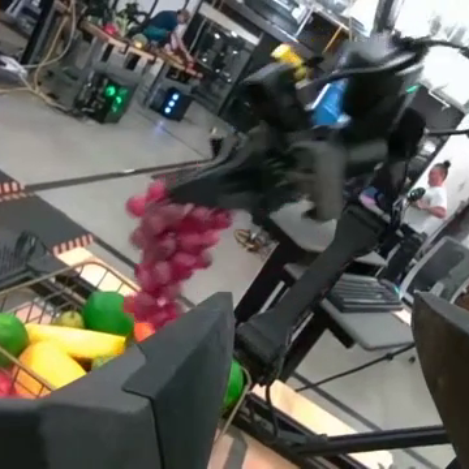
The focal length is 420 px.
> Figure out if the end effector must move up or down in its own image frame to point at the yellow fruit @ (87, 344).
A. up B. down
B
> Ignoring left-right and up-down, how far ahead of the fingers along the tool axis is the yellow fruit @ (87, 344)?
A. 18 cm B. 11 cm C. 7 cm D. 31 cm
D
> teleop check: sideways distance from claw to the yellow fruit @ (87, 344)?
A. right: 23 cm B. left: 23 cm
B
